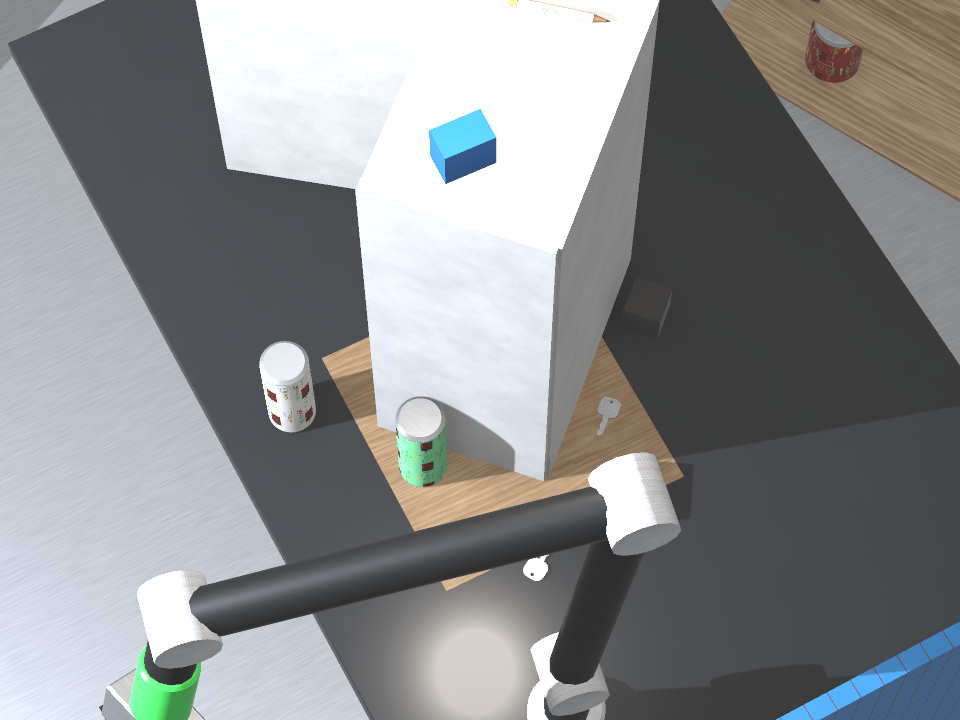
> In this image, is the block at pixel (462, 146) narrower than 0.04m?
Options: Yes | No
No
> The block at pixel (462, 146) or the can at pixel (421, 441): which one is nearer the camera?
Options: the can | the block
the block
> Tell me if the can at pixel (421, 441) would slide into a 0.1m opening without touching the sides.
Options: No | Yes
Yes
